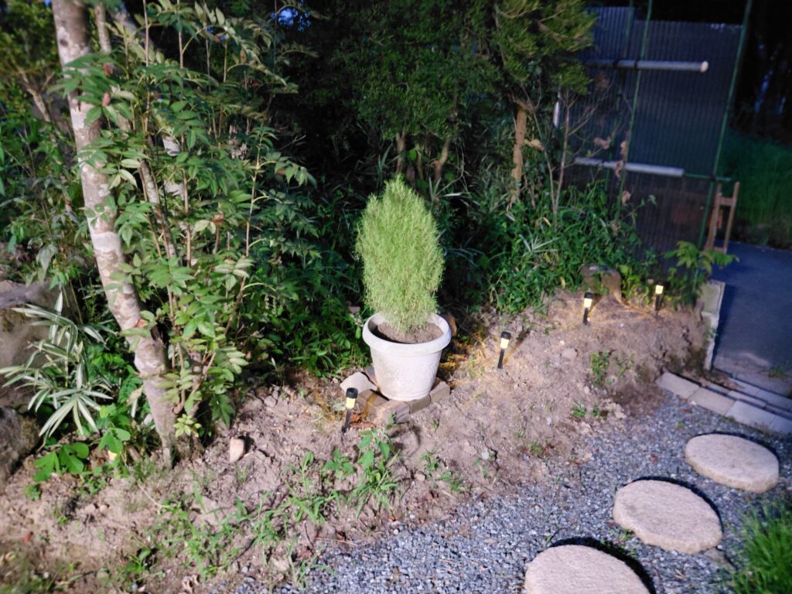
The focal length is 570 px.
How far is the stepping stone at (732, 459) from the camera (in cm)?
210.4
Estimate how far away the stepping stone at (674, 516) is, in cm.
182.1
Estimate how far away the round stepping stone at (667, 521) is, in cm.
182.1
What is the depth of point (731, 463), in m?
2.079
